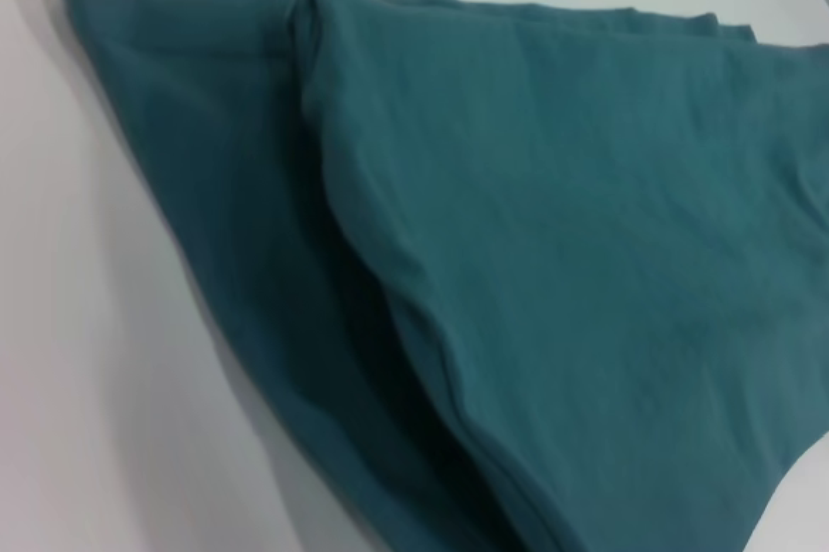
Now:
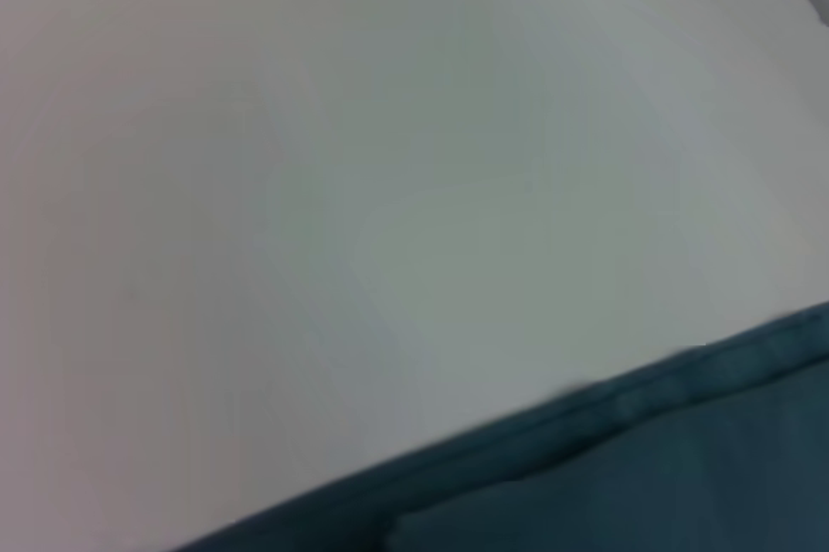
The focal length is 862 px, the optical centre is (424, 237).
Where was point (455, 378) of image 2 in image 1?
out of view
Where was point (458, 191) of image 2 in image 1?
out of view
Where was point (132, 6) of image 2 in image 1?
out of view
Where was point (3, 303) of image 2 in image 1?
out of view
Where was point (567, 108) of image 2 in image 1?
out of view
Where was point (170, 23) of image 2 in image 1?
out of view
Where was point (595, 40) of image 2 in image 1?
out of view
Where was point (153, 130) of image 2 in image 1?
out of view
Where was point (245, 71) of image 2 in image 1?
out of view
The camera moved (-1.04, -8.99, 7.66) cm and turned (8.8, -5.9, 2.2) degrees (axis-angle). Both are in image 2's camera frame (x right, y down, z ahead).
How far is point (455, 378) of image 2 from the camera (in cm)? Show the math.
In image 1: out of view, so can't triangulate
Depth by eye ≈ 26.6 cm
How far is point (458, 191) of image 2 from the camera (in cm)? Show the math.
In image 1: out of view, so can't triangulate
Depth by eye ≈ 32.5 cm
